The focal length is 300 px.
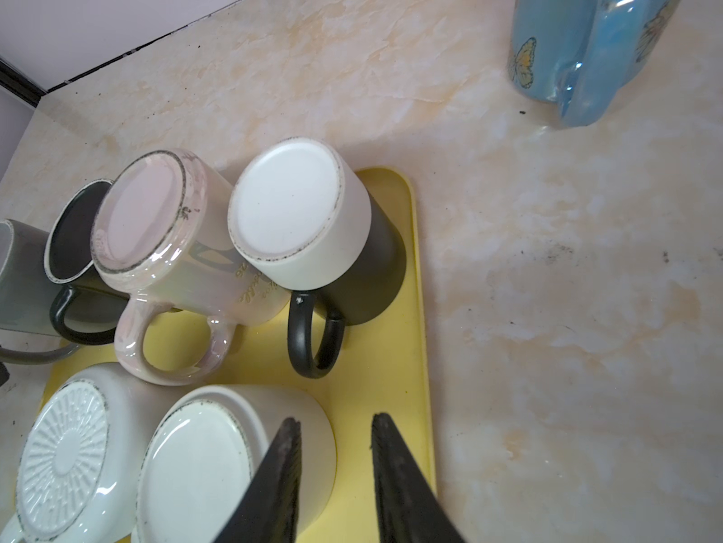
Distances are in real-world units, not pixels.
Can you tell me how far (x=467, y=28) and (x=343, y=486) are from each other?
1.182ft

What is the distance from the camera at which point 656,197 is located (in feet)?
0.65

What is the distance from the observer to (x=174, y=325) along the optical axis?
27.6 cm

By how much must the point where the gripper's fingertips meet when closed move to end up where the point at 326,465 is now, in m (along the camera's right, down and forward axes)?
(-0.013, 0.064, 0.092)

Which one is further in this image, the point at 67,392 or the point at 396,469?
the point at 67,392

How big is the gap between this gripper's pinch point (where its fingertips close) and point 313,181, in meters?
0.10

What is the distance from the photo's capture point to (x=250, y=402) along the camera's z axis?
15.2 cm

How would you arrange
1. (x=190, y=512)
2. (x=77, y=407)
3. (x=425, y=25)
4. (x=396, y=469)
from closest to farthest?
(x=396, y=469) → (x=190, y=512) → (x=77, y=407) → (x=425, y=25)

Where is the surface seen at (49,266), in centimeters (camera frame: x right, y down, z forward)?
(-22.8, -0.3, 20.1)

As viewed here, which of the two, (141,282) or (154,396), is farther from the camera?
(154,396)

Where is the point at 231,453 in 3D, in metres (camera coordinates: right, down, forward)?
(-0.061, 0.079, 0.140)

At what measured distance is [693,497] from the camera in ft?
0.52

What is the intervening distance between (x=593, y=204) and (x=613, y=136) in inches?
1.93

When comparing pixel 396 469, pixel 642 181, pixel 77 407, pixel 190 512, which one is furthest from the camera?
pixel 642 181

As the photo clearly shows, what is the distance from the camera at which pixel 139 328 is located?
160 mm

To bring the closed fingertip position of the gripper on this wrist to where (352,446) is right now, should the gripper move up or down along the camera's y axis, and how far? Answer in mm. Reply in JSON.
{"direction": "down", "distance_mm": 59}

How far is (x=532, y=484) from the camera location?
6.88 inches

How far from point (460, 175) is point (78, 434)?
0.961 ft

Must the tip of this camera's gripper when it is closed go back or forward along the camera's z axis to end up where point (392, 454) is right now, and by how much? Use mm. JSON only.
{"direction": "back", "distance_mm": 19}

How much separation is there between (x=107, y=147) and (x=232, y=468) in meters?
0.51

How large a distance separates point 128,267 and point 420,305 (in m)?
0.17

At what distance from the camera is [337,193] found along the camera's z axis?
13.8 cm

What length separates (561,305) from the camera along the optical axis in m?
0.20

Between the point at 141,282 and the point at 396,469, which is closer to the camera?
the point at 396,469

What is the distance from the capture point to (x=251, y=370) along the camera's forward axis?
0.24 meters

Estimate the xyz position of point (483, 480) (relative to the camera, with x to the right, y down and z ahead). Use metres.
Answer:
(0.066, 0.108, 0.181)

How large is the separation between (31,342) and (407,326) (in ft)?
1.49
